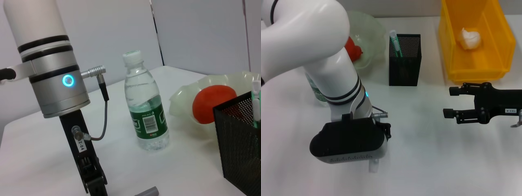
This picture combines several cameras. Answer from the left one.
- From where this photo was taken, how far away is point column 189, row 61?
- 80.2 centimeters
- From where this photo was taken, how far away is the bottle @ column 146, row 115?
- 41.2 centimeters
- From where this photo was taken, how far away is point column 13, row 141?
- 65.6 centimeters
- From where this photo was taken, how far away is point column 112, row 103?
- 72.7 centimeters
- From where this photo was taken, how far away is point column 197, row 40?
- 72.8 centimeters
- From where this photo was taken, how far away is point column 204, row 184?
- 34.2 centimeters
